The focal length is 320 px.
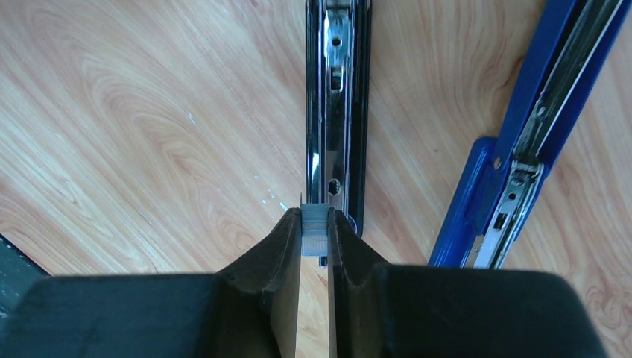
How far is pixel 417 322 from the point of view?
0.031 m

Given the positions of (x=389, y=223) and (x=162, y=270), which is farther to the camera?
(x=162, y=270)

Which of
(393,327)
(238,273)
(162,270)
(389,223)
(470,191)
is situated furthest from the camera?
(162,270)

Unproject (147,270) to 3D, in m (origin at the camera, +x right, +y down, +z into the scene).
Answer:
(-0.130, 0.073, 0.251)

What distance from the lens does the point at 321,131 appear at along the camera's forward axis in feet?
0.517

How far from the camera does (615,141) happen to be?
0.562ft

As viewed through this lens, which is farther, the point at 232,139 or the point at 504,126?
the point at 232,139

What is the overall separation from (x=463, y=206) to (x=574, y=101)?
0.075 m

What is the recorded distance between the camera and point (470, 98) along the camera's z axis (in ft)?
0.555

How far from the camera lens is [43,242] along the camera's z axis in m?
0.248

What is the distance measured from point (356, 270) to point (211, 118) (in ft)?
0.473

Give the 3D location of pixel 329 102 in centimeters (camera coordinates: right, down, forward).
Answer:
(0.8, -3.5, 15.2)

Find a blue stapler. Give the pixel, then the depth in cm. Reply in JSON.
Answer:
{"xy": [536, 127], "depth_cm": 14.8}

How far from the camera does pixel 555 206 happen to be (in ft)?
0.629

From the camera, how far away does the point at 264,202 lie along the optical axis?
21.2 cm

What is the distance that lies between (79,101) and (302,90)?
138 mm

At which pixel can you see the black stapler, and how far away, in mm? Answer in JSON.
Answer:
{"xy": [337, 112], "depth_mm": 154}

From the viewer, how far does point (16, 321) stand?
32 mm

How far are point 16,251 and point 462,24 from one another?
35.4cm
